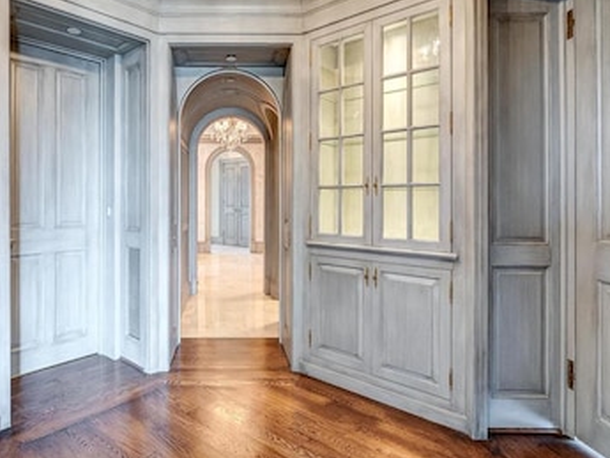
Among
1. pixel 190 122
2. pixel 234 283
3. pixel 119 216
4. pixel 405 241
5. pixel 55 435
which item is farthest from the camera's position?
pixel 234 283

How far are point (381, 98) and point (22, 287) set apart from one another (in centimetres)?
276

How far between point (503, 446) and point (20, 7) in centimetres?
356

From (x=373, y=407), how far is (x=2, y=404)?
2.12 meters

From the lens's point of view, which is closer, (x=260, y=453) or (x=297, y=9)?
(x=260, y=453)

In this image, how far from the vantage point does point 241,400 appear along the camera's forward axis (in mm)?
2972

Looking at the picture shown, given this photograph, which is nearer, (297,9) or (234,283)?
(297,9)

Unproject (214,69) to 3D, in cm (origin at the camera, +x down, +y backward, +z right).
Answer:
(-134, -373, -77)

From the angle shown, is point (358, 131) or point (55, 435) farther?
point (358, 131)

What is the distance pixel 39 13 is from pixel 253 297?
4209 millimetres

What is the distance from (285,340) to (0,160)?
2.50 meters

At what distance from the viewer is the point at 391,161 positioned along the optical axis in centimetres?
296

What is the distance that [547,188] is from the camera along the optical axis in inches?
107

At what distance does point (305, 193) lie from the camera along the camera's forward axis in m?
3.34

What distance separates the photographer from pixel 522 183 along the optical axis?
2.73 m

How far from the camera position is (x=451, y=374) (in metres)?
2.80

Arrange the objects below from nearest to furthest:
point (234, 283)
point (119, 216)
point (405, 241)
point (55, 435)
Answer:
point (55, 435) < point (405, 241) < point (119, 216) < point (234, 283)

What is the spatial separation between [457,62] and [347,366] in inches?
78.5

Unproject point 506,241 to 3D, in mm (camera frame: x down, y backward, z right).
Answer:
(52, -2753, 1073)

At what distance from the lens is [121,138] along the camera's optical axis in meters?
3.34

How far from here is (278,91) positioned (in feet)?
12.6

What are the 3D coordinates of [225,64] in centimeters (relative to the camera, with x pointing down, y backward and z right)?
(-138, -372, -68)

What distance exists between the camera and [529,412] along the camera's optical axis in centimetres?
282
